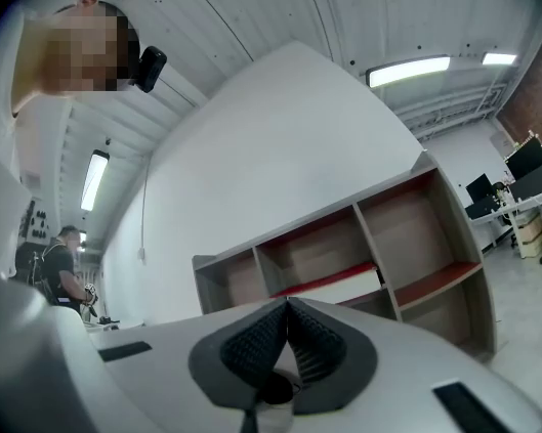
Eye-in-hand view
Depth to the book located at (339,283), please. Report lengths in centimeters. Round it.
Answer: 29 cm
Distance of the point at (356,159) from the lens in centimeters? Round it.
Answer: 50 cm
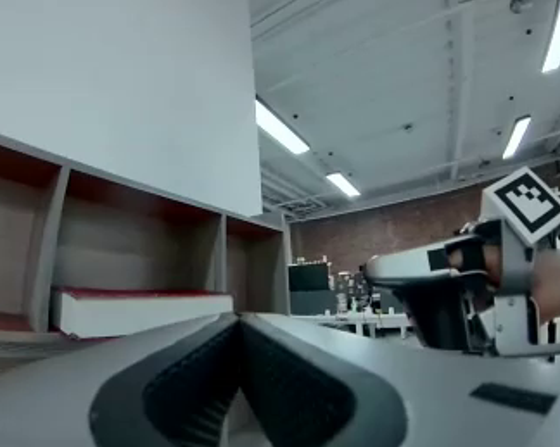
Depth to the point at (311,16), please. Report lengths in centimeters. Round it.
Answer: 159 cm
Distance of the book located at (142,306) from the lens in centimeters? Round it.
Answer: 30 cm
